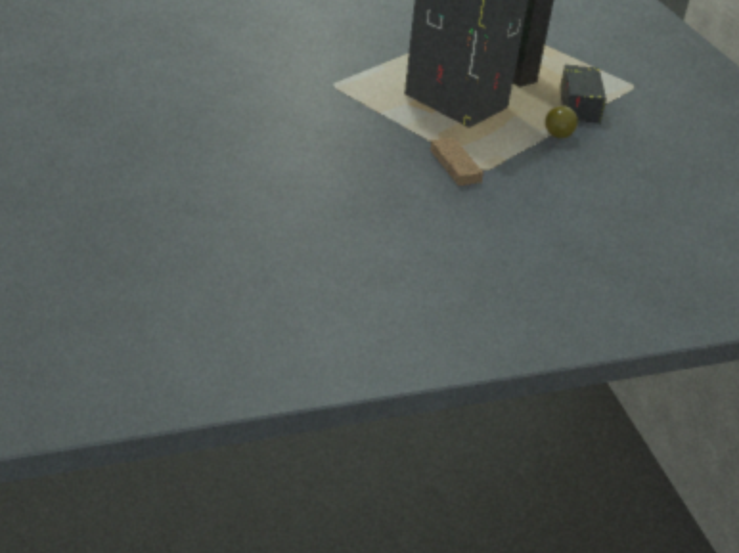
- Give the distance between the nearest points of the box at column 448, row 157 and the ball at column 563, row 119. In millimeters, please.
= 120
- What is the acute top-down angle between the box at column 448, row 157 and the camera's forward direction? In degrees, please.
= 25
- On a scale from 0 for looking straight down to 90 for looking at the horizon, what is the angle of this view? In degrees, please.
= 50
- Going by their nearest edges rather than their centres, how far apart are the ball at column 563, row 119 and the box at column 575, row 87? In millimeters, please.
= 25
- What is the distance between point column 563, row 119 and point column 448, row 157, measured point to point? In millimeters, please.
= 161
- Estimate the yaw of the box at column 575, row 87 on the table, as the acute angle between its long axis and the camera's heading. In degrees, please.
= 2
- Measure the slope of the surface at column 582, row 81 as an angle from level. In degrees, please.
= 0
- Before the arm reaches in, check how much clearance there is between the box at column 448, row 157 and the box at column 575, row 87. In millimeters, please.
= 171
